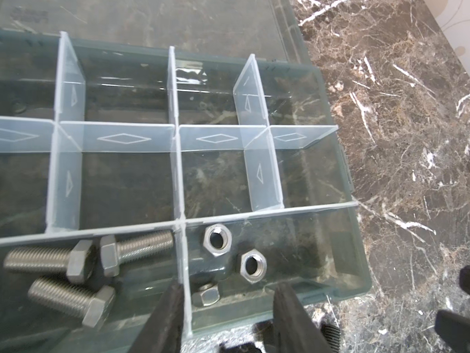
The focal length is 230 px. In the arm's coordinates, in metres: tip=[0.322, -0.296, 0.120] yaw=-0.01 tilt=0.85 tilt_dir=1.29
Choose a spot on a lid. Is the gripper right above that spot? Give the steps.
Lid: pixel (132, 1)
Where the gripper would land: (187, 275)
Offset right in the image ≈ -0.075 m
Offset up in the image ≈ 0.255 m
Image right, in the arm's axes = (cos(yaw), sin(yaw)) = (cos(-0.01), sin(-0.01)) = (1.000, -0.010)
Image up, in the arm's axes = (-sin(yaw), cos(yaw)) = (0.010, 1.000)
Move = offset right × image right + offset up × image up = -0.075 × (1.000, -0.010) + 0.255 × (0.010, 1.000) = (-0.072, 0.256) m
New position = tip + move = (0.322, -0.296) + (-0.072, 0.256) = (0.250, -0.040) m
Distance to move = √((-0.072)² + 0.256²) = 0.266 m
Lined up (within 0.02 m)? 0.266 ≥ 0.02, so no
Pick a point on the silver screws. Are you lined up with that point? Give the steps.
Silver screws: pixel (71, 298)
Where the gripper would land: (187, 275)
Offset right in the image ≈ -0.078 m
Offset up in the image ≈ -0.010 m
Image right, in the arm's axes = (cos(yaw), sin(yaw)) = (cos(-0.01), sin(-0.01)) = (1.000, -0.010)
Image up, in the arm's axes = (-sin(yaw), cos(yaw)) = (0.010, 1.000)
Move = offset right × image right + offset up × image up = -0.078 × (1.000, -0.010) + (-0.010) × (0.010, 1.000) = (-0.078, -0.009) m
New position = tip + move = (0.322, -0.296) + (-0.078, -0.009) = (0.244, -0.305) m
Distance to move = √((-0.078)² + (-0.009)²) = 0.079 m
Lined up (within 0.02 m)? 0.079 ≥ 0.02, so no
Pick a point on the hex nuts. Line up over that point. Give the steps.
Hex nuts: pixel (252, 266)
Where the gripper would land: (187, 275)
Offset right in the image ≈ 0.056 m
Offset up in the image ≈ 0.006 m
Image right, in the arm's axes = (cos(yaw), sin(yaw)) = (cos(-0.01), sin(-0.01)) = (1.000, -0.010)
Image up, in the arm's axes = (-sin(yaw), cos(yaw)) = (0.010, 1.000)
Move = offset right × image right + offset up × image up = 0.056 × (1.000, -0.010) + 0.006 × (0.010, 1.000) = (0.056, 0.005) m
New position = tip + move = (0.322, -0.296) + (0.056, 0.005) = (0.378, -0.291) m
Distance to move = √(0.056² + 0.005²) = 0.056 m
Lined up already (within 0.02 m)? 0.056 ≥ 0.02, so no
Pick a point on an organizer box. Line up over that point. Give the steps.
Organizer box: pixel (362, 270)
Where the gripper would land: (187, 275)
Offset right in the image ≈ 0.137 m
Offset up in the image ≈ 0.003 m
Image right, in the arm's axes = (cos(yaw), sin(yaw)) = (cos(-0.01), sin(-0.01)) = (1.000, -0.010)
Image up, in the arm's axes = (-sin(yaw), cos(yaw)) = (0.010, 1.000)
Move = offset right × image right + offset up × image up = 0.137 × (1.000, -0.010) + 0.003 × (0.010, 1.000) = (0.137, 0.002) m
New position = tip + move = (0.322, -0.296) + (0.137, 0.002) = (0.459, -0.294) m
Distance to move = √(0.137² + 0.002²) = 0.137 m
Lined up already (within 0.02 m)? 0.137 ≥ 0.02, so no
